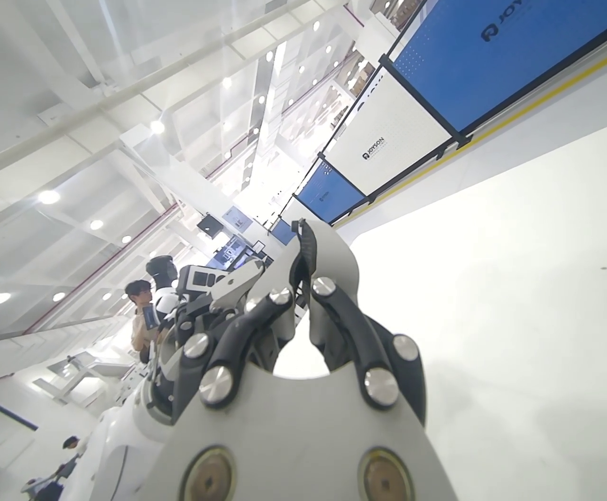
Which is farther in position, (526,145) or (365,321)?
(526,145)

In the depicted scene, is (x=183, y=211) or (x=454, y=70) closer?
(x=454, y=70)

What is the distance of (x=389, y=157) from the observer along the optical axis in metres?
2.640

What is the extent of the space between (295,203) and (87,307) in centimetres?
489.0

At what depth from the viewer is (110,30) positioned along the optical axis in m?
2.547

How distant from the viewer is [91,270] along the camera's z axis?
4.286m

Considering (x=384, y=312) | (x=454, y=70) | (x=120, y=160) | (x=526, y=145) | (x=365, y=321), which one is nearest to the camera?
(x=365, y=321)

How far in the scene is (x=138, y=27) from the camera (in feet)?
8.994

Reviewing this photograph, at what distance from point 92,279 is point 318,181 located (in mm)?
4871

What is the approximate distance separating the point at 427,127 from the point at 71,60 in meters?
4.139

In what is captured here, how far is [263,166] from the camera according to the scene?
6.359 m

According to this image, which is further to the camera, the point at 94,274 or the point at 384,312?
the point at 94,274

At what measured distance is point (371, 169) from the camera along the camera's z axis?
9.508 ft

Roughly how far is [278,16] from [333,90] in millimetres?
2262

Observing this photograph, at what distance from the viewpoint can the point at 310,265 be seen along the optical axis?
0.109 m

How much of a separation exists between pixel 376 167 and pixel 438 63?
1202mm

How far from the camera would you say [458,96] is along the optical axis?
1870 millimetres

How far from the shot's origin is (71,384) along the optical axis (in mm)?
3656

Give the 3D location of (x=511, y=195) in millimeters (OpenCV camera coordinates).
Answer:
(290, -59, 315)

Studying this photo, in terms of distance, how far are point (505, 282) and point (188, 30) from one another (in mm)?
4903

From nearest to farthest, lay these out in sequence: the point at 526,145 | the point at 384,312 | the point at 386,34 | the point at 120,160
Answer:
the point at 384,312 < the point at 526,145 < the point at 120,160 < the point at 386,34

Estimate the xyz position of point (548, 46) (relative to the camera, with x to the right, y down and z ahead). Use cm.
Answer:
(156.9, -127.8, 142.0)

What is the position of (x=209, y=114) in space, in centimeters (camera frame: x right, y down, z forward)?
(-225.2, -252.0, 439.3)
